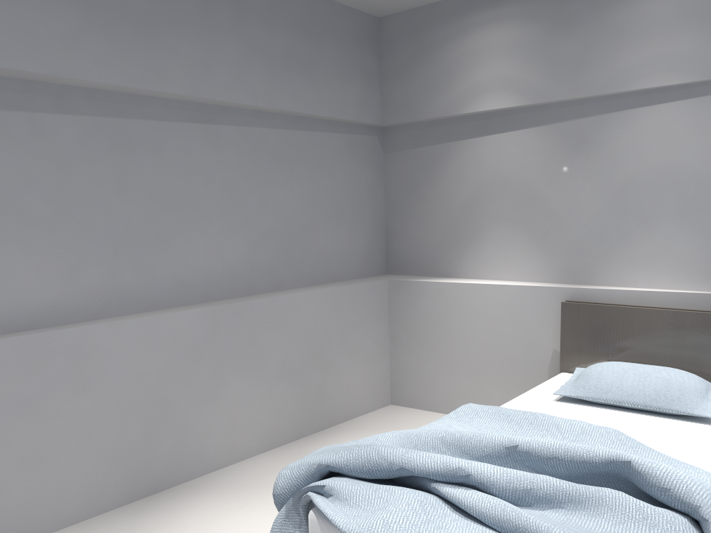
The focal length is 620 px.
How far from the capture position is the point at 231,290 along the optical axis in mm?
3571

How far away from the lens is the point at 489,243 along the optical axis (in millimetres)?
4093

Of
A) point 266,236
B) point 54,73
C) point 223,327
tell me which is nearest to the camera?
point 54,73

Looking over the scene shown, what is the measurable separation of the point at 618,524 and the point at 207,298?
2.37 meters

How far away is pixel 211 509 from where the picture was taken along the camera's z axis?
2.91m

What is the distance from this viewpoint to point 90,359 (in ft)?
9.29

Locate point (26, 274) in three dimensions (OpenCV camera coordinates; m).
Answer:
(-1.45, 0.04, 2.71)

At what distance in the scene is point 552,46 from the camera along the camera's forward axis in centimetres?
363

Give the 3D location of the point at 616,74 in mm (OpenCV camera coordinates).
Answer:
(1448, -1067, 3421)

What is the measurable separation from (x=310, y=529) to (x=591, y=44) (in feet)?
9.78

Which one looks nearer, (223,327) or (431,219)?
(223,327)

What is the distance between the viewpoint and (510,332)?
385 cm

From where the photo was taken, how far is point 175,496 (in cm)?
306

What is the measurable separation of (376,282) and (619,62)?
199 centimetres

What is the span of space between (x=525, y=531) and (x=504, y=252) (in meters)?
2.53

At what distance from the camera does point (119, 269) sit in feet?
9.98

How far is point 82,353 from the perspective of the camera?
9.20ft

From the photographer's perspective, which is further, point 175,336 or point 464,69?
point 464,69

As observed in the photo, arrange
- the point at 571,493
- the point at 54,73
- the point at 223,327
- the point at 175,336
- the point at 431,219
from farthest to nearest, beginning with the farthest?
the point at 431,219 > the point at 223,327 > the point at 175,336 > the point at 54,73 > the point at 571,493

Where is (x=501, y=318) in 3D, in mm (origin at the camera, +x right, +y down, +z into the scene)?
(920, 330, 3877)

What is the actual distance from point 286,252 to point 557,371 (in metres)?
1.81

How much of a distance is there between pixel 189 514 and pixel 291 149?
2.18 meters

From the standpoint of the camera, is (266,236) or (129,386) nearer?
(129,386)
